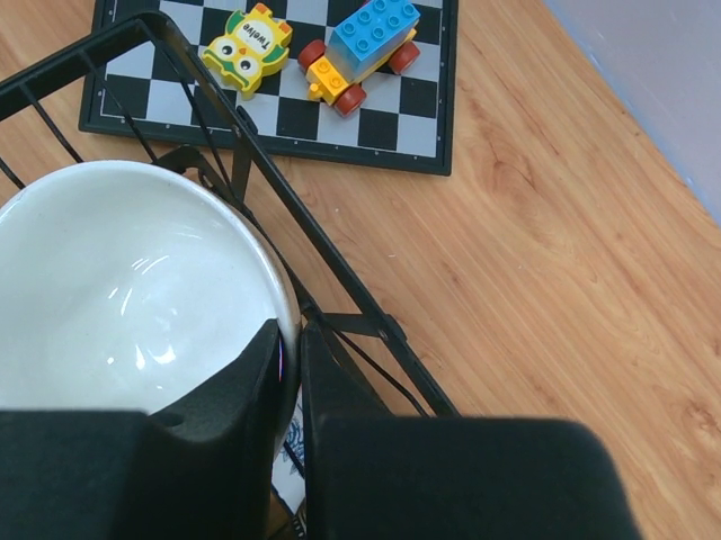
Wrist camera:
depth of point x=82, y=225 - 6.0 inches
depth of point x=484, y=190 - 18.6 inches
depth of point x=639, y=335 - 19.6 inches
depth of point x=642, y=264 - 20.0 inches
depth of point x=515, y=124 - 19.2 inches
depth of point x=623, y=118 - 20.4 inches
